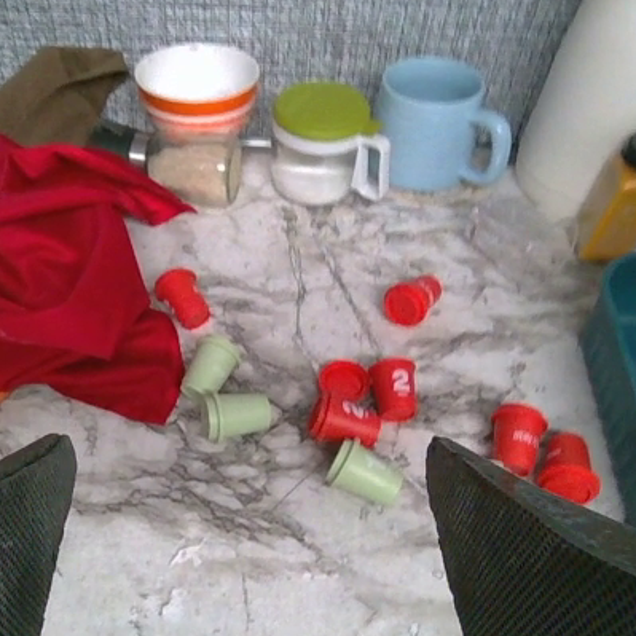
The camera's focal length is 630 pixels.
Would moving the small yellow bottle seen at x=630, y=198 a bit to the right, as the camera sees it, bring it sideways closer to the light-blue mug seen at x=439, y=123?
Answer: No.
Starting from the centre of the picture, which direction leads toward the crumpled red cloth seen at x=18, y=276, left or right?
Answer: Left.
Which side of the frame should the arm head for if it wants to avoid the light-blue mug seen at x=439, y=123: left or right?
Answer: Left.
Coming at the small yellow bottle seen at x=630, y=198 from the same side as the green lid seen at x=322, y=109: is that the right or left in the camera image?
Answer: Left.
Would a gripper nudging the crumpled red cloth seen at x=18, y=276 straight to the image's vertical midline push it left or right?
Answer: Right.
